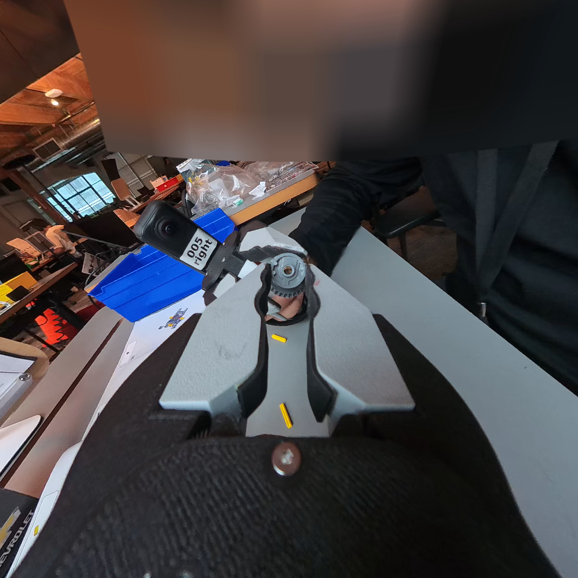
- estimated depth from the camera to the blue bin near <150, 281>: 49 centimeters
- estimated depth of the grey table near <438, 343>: 21 centimeters
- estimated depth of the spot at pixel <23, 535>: 23 centimeters
